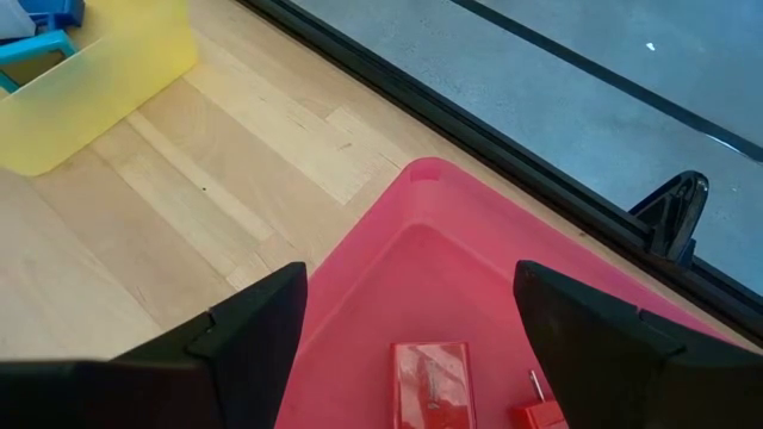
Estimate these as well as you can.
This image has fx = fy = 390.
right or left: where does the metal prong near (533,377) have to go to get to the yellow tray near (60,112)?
left
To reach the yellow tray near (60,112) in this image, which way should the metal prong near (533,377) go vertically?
up
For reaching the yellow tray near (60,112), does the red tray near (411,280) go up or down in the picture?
up
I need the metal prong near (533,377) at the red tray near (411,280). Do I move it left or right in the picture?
left
